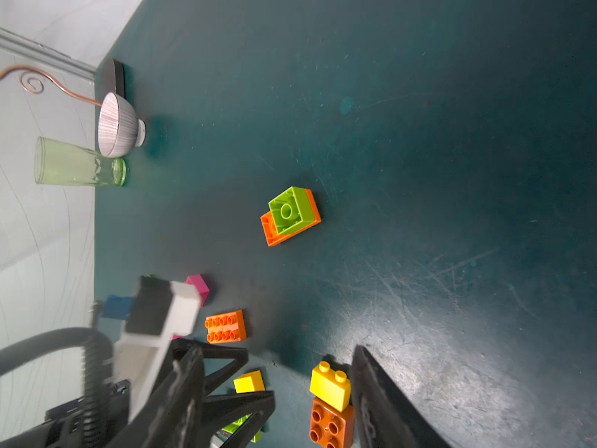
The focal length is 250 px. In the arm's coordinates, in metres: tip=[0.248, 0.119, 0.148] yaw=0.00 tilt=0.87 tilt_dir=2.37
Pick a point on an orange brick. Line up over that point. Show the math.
Orange brick: at (226, 325)
Going straight down, the gripper lands at: (387, 300)
Gap right in the image ≈ -0.190 m
Gap up in the image ≈ -0.052 m
Image right, in the arm's axes = (cos(yaw), sin(yaw)) = (cos(0.00), sin(0.00)) = (1.000, 0.000)
Image up, in the arm's axes = (-sin(yaw), cos(yaw)) = (0.000, 1.000)
Move = gap right × image right + gap up × image up = -0.190 × (1.000, 0.000) + (-0.052) × (0.000, 1.000) = (-0.190, -0.052) m
Goal = tip + move = (0.248, 0.119) + (-0.190, -0.052) = (0.058, 0.067) m
Length of the move = √((-0.190)² + (-0.052)²) = 0.197 m
Lined up before moving (within 0.02 m)? 0.197 ≥ 0.02, so no
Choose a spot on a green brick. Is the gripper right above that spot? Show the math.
Green brick: at (291, 209)
Going straight down, the gripper lands at: (387, 300)
Gap right in the image ≈ -0.071 m
Gap up in the image ≈ 0.072 m
Image right, in the arm's axes = (cos(yaw), sin(yaw)) = (cos(0.00), sin(0.00)) = (1.000, 0.000)
Image up, in the arm's axes = (-sin(yaw), cos(yaw)) = (0.000, 1.000)
Move = gap right × image right + gap up × image up = -0.071 × (1.000, 0.000) + 0.072 × (0.000, 1.000) = (-0.071, 0.072) m
Goal = tip + move = (0.248, 0.119) + (-0.071, 0.072) = (0.177, 0.191) m
Length of the move = √((-0.071)² + 0.072²) = 0.101 m
Lined up (within 0.02 m)? 0.101 ≥ 0.02, so no
